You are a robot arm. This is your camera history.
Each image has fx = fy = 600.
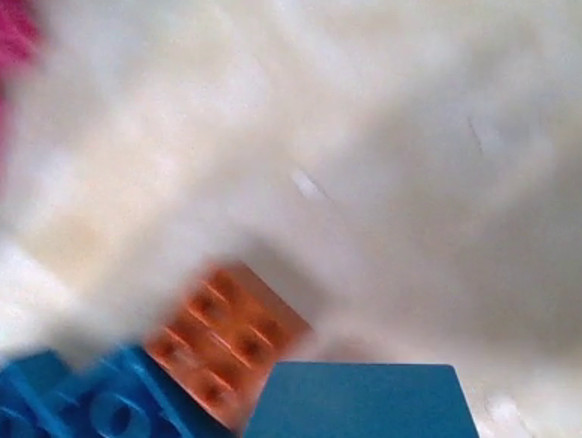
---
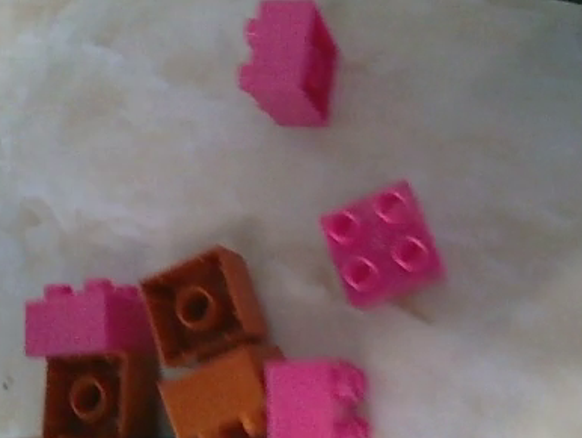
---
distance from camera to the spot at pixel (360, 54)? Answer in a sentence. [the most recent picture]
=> Relative to the camera, the spot at pixel (360, 54) sits at a depth of 8.8 inches.
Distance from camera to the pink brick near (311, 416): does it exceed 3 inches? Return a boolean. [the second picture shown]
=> true
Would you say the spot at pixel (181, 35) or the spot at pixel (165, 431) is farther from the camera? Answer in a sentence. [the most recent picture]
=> In terms of distance to the camera, between the spot at pixel (181, 35) and the spot at pixel (165, 431) the larger belongs to the spot at pixel (181, 35).
